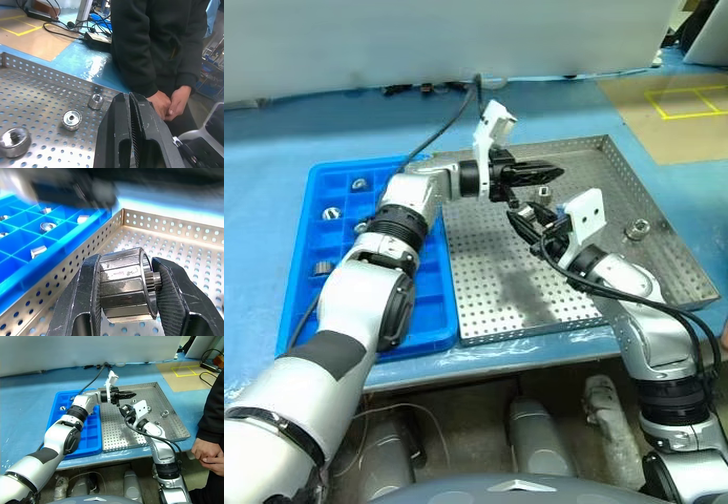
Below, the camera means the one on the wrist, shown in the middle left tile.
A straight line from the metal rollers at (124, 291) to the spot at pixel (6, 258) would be 20 centimeters long.
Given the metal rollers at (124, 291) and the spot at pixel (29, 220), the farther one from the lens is the spot at pixel (29, 220).
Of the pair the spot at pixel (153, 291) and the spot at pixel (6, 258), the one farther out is the spot at pixel (6, 258).
